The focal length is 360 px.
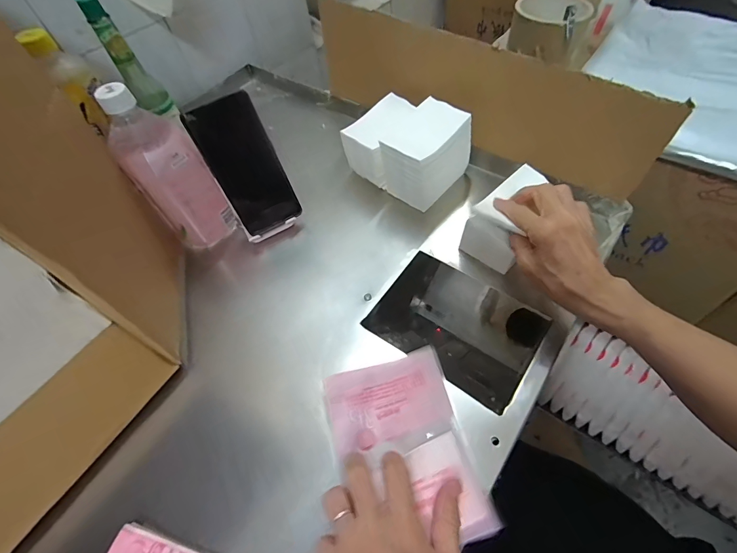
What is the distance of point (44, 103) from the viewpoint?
31.2cm

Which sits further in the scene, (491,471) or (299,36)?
(299,36)

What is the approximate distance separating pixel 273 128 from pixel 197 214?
0.263 m

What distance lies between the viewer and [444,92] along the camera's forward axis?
0.466 metres

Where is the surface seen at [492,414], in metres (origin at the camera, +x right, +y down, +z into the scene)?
(0.120, 0.133, 0.351)

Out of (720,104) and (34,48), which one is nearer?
(34,48)

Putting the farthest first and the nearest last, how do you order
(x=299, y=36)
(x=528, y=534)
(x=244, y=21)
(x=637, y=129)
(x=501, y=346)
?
(x=299, y=36)
(x=244, y=21)
(x=501, y=346)
(x=528, y=534)
(x=637, y=129)

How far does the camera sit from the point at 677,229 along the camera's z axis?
0.521m

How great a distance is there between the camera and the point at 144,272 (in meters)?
0.388

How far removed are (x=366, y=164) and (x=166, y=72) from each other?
394 mm

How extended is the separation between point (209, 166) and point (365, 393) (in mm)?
312

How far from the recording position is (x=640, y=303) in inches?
12.30

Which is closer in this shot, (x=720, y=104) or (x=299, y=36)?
(x=720, y=104)

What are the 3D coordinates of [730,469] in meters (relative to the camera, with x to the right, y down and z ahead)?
(0.370, 0.196, 0.362)

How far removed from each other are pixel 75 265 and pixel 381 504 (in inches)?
11.67

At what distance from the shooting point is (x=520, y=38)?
48.8cm

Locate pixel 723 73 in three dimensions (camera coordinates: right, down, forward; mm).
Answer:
(506, -290, 490)

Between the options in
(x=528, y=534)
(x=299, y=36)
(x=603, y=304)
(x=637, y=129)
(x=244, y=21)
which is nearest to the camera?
(x=603, y=304)

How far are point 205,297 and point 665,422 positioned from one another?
55.8 cm

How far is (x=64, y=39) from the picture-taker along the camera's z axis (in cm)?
50.0

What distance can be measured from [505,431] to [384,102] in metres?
0.442

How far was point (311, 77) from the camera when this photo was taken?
2.597 feet

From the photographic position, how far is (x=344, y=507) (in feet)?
0.918
